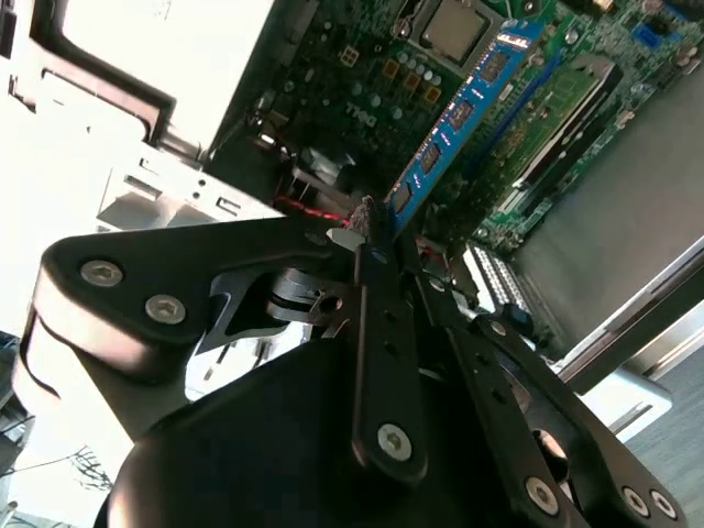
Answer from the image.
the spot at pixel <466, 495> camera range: 0.07 m
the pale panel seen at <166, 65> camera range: 0.19 m
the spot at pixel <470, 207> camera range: 0.32 m
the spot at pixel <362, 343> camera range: 0.08 m
